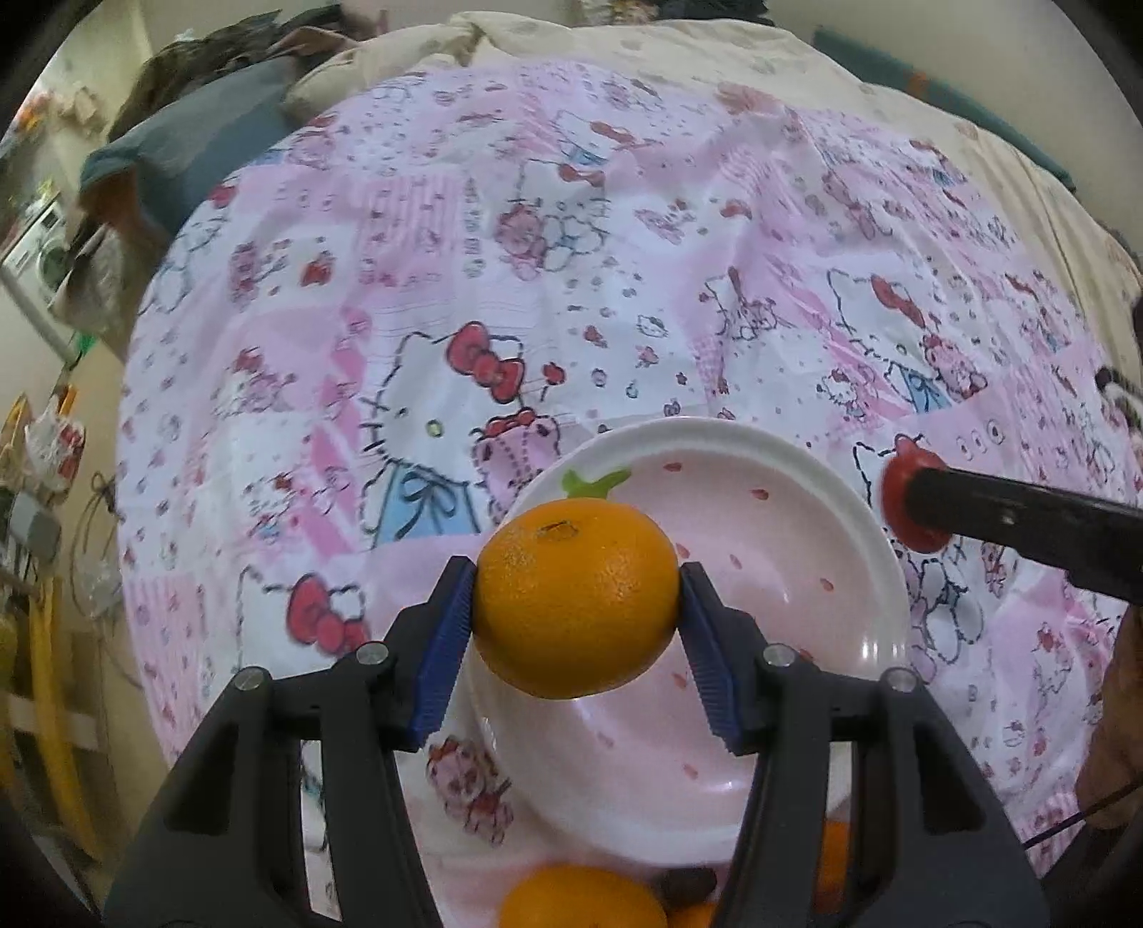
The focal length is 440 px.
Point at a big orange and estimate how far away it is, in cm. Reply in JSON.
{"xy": [577, 584], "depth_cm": 9.8}
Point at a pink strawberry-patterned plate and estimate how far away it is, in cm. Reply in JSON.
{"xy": [629, 772], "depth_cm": 14.6}
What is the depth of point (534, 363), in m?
0.23
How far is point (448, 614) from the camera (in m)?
0.09
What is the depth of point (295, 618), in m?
0.15
